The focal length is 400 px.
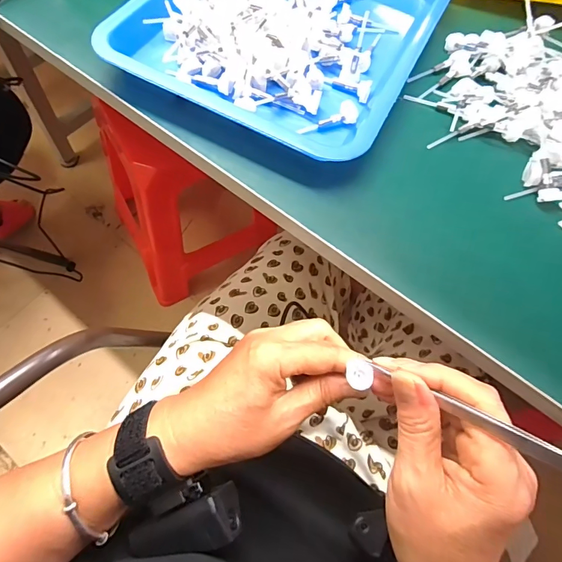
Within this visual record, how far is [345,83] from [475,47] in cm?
14.2

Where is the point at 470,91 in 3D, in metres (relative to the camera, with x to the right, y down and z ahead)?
(0.177, -0.179, 0.366)

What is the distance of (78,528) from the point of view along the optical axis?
25.3cm

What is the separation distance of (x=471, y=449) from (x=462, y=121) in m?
0.281

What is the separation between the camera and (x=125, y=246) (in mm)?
1076

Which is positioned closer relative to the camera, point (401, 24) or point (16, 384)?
point (16, 384)

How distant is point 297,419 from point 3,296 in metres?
1.042

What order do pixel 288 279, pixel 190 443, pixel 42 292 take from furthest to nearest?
pixel 42 292 → pixel 288 279 → pixel 190 443

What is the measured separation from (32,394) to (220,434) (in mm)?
902

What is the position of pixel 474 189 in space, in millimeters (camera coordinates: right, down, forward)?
(161, -79, 338)

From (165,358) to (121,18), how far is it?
0.360 metres

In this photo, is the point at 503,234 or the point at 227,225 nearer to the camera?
the point at 503,234

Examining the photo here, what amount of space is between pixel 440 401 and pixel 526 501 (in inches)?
2.07

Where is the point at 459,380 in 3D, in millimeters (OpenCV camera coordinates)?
(95, 51, 228)

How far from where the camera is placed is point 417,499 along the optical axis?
0.222m

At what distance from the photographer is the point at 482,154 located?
0.354m

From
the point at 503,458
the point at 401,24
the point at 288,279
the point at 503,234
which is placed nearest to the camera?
the point at 503,458

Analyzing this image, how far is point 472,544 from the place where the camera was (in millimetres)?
214

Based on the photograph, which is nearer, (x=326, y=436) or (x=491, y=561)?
(x=491, y=561)

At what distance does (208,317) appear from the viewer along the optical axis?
0.495m

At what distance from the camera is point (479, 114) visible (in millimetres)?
356

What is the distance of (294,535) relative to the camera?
0.319 meters

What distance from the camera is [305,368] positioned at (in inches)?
10.18
